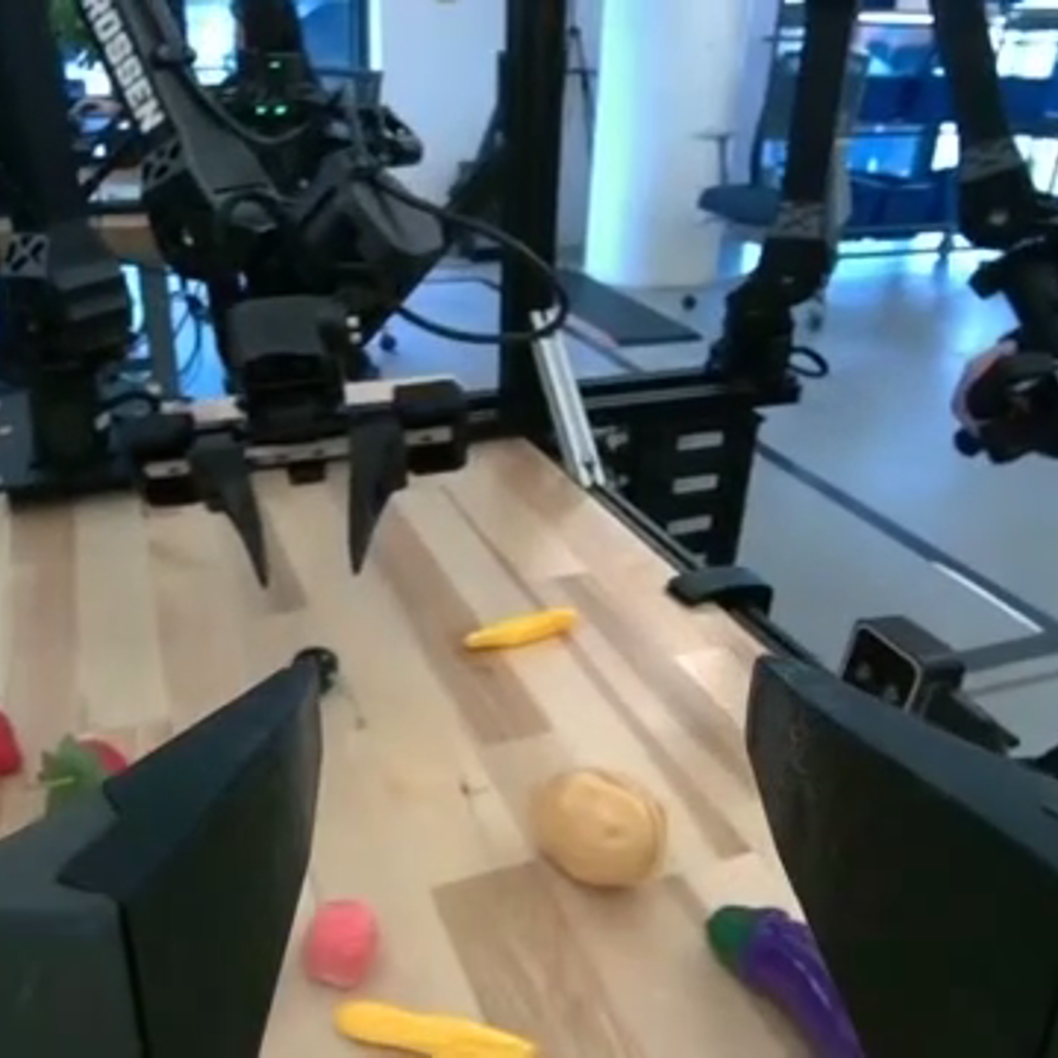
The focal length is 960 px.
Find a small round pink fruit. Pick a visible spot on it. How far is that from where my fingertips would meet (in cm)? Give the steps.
Where the fingertips would meet: at (530, 705), depth ≈ 11.0 cm
Small round pink fruit: at (345, 930), depth ≈ 33.7 cm
Ahead = object depth − fingertip depth = 33.7 − 11.0 = 22.7 cm
Right of the fingertips ≈ -4.4 cm
Down from the fingertips ≈ 12.0 cm
Distance = √(ahead² + right² + down²) = √(22.7² + (-4.4)² + 12.0²) = 26.1 cm
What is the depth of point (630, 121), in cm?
482.1
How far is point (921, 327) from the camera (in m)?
4.451
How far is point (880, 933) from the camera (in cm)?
8.0
